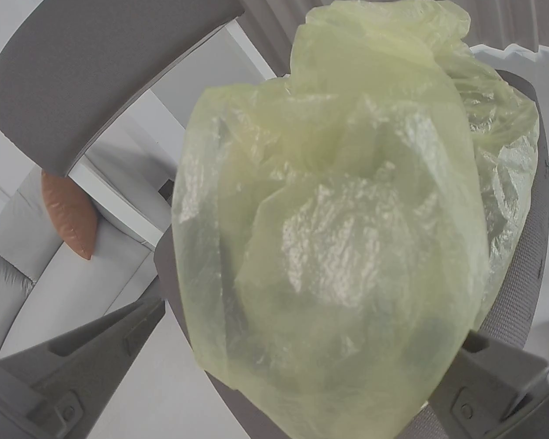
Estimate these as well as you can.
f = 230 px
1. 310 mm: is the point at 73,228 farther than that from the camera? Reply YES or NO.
YES
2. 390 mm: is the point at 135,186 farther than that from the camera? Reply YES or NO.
YES
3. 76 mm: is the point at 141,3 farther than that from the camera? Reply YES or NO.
YES
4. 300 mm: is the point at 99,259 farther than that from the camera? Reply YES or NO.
YES
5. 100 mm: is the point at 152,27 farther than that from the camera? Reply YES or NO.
YES
